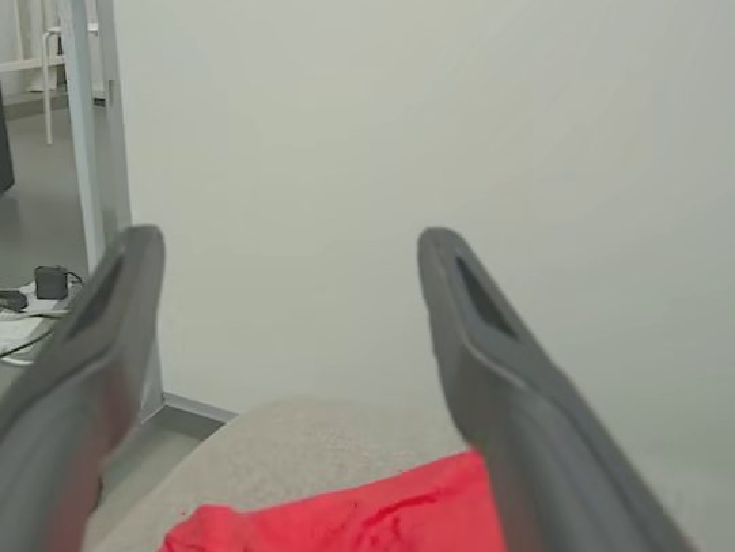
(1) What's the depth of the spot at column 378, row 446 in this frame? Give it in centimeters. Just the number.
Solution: 41.3
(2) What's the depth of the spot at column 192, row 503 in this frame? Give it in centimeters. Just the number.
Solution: 36.9
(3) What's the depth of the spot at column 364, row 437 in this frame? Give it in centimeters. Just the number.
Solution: 42.3
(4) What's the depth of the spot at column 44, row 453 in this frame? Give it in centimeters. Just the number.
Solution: 6.7
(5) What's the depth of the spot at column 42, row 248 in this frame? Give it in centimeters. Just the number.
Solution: 158.4
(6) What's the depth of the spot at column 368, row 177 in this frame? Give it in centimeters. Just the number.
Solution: 69.7
